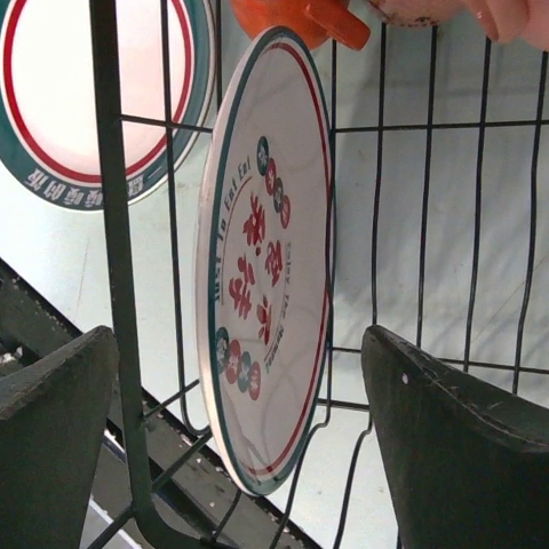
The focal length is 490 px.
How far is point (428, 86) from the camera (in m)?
0.27
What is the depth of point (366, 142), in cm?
29.3
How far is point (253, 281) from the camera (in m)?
0.18
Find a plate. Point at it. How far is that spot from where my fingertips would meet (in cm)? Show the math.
Where the fingertips would meet: at (237, 334), depth ≈ 14.9 cm
Plate: at (264, 248), depth ≈ 18.5 cm
Forward = object depth - fingertip depth = 18.5 - 14.9 = 3.6 cm
Right of the fingertips ≈ 1.0 cm
Down from the fingertips ≈ -2.8 cm
Straight-line distance = sqrt(forward^2 + right^2 + down^2) = sqrt(3.6^2 + 1.0^2 + (-2.8)^2) = 4.7 cm
